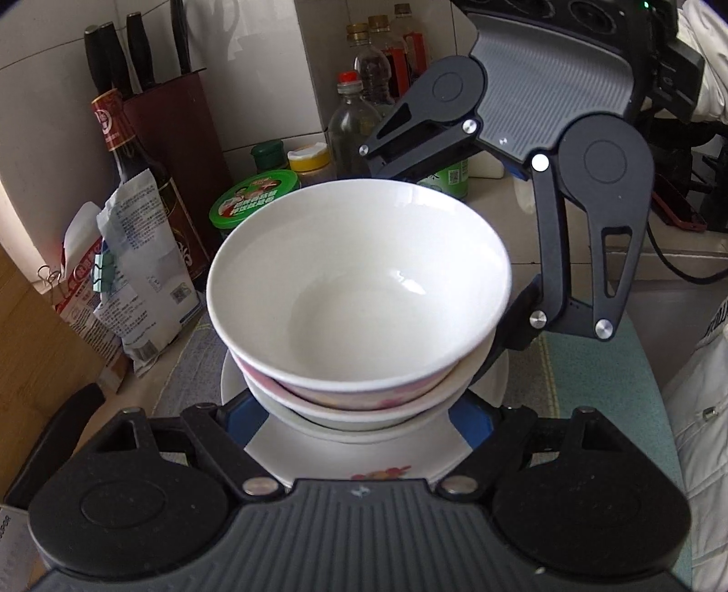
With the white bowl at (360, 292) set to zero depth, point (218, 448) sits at -9.0 centimetres.
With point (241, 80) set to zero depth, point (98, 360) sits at -10.9 centimetres.
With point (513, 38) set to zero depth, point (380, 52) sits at 26.0 centimetres.
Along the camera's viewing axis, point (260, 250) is 13.9 centimetres out.
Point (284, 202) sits 14.6 centimetres from the camera.
